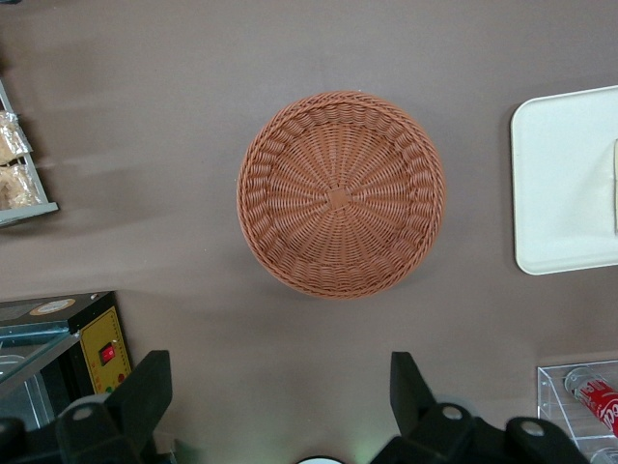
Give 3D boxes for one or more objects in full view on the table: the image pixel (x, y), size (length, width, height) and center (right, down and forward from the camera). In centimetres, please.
round wicker basket: [341, 194]; [28.4, 27.9, 6.0]; [4.5, -4.7, 55.1] cm

